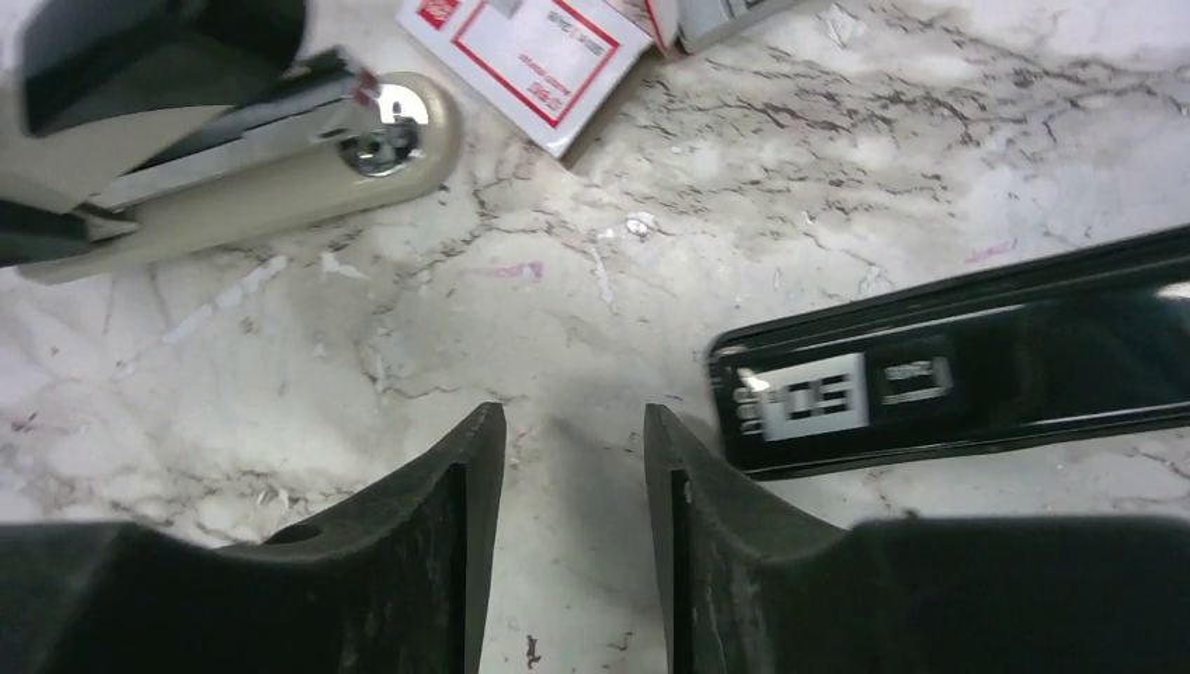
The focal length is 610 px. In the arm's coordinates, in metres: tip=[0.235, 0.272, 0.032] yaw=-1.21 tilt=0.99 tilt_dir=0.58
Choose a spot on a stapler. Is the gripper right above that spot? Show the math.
Stapler: pixel (191, 139)
Where the gripper would land: (598, 415)
Gap right in the image ≈ -0.088 m
Gap up in the image ≈ 0.068 m
Image right, in the arm's axes = (cos(yaw), sin(yaw)) = (cos(-1.21), sin(-1.21)) = (0.353, -0.936)
Image up, in the arm's axes = (-sin(yaw), cos(yaw)) = (0.936, 0.353)
Move = gap right × image right + gap up × image up = -0.088 × (0.353, -0.936) + 0.068 × (0.936, 0.353) = (0.033, 0.106) m
New position = tip + move = (0.235, 0.272) + (0.033, 0.106) = (0.268, 0.378) m
Distance to move = √(0.033² + 0.106²) = 0.111 m
Lined up (within 0.02 m)? 0.111 ≥ 0.02, so no
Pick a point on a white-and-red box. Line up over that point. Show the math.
White-and-red box: pixel (543, 52)
Where the gripper would land: (598, 415)
Gap right in the image ≈ -0.010 m
Gap up in the image ≈ 0.096 m
Image right, in the arm's axes = (cos(yaw), sin(yaw)) = (cos(-1.21), sin(-1.21)) = (0.353, -0.936)
Image up, in the arm's axes = (-sin(yaw), cos(yaw)) = (0.936, 0.353)
Move = gap right × image right + gap up × image up = -0.010 × (0.353, -0.936) + 0.096 × (0.936, 0.353) = (0.086, 0.043) m
New position = tip + move = (0.235, 0.272) + (0.086, 0.043) = (0.321, 0.315) m
Distance to move = √(0.086² + 0.043²) = 0.096 m
Lined up already (within 0.02 m)? 0.096 ≥ 0.02, so no
